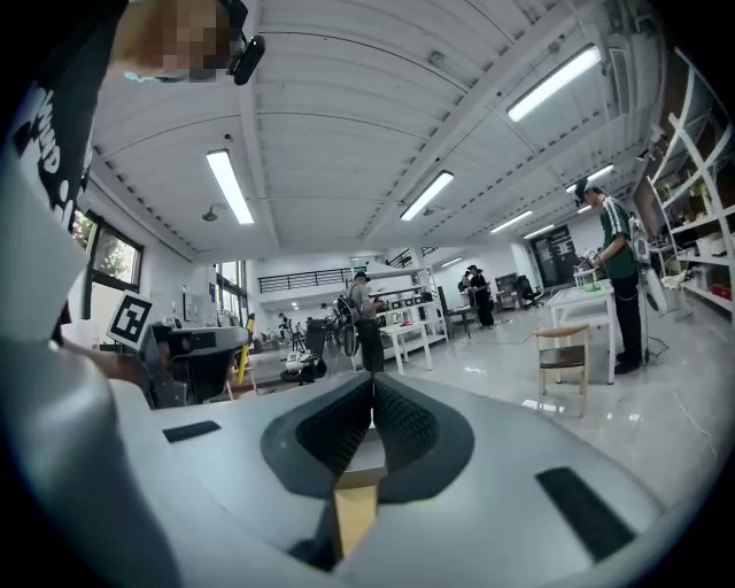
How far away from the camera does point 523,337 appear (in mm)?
2563

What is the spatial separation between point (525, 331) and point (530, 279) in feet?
8.27

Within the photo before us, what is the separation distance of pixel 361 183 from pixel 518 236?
513.1cm

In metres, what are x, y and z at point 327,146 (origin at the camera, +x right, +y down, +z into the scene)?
(-0.493, -1.644, 1.621)

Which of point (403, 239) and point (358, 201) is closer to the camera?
point (358, 201)

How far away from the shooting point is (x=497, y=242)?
4.39 metres

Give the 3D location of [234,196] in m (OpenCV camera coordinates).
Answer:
(-1.536, -1.053, 1.524)

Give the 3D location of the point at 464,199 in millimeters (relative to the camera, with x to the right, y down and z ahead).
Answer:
(1968, -1915, 3155)

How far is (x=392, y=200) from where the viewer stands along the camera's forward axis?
2.72 metres

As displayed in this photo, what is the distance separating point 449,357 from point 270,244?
4.25 metres

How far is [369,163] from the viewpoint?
79.29 inches

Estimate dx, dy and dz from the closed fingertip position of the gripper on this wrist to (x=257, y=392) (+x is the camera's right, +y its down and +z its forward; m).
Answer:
(-1.363, 1.185, 1.601)

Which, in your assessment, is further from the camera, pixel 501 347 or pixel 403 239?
pixel 403 239

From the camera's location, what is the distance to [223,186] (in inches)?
51.89

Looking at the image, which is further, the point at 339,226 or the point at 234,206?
the point at 339,226

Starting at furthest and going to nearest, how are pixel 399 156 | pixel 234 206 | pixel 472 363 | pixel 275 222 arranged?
pixel 275 222 > pixel 472 363 > pixel 399 156 > pixel 234 206

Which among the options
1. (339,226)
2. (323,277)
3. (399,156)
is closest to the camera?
(399,156)

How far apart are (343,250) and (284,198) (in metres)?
1.92

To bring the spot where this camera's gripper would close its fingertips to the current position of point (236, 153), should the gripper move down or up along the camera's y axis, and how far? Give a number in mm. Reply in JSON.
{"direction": "up", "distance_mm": 1553}

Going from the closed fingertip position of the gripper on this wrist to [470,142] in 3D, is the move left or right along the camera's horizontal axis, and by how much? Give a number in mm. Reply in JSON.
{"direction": "right", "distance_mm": 1346}

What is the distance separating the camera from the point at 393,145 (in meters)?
1.76

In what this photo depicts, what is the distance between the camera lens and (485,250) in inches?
181.50

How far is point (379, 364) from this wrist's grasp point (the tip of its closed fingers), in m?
2.61

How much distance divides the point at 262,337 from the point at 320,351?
4.75 m

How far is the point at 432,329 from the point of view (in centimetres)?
437.4

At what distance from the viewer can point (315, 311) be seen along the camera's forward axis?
224.75 inches

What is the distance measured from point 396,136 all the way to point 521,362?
10.704ft
